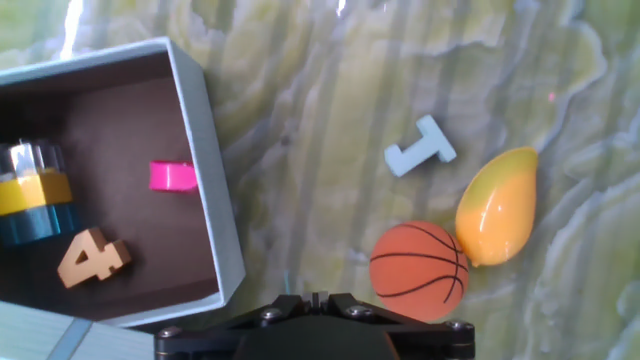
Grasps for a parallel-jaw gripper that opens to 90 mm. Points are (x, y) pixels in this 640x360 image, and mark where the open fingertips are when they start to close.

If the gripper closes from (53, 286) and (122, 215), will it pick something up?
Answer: Yes

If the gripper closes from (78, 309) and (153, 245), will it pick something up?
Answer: No

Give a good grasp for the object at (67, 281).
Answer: [[55, 292], [133, 220]]

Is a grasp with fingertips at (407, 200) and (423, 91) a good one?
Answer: Yes

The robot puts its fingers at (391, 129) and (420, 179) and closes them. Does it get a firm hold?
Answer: Yes

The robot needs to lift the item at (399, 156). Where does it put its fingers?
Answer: [[397, 124], [429, 177]]

